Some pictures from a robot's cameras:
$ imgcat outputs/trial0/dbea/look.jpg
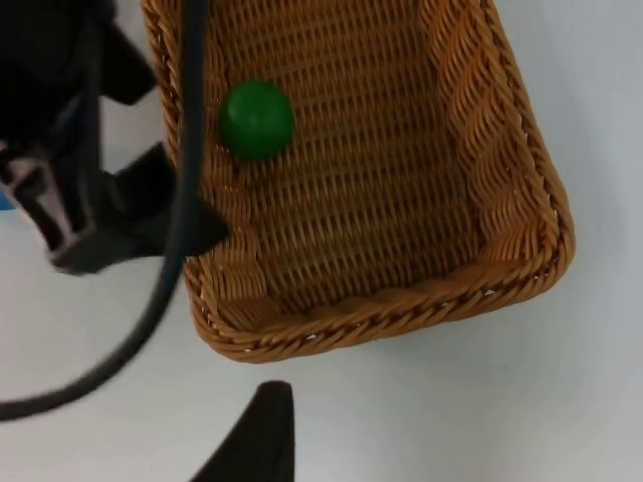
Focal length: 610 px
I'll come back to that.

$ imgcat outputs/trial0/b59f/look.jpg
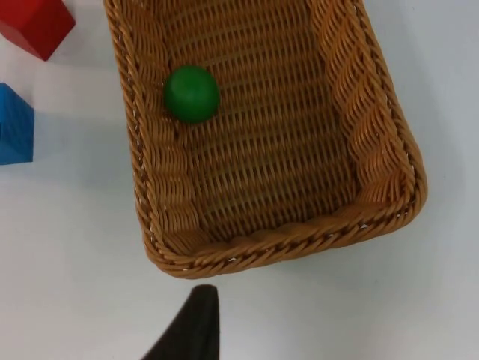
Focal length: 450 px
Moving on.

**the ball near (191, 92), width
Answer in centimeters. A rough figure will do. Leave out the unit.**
4

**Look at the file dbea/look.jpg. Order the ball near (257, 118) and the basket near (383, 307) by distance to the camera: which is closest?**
basket

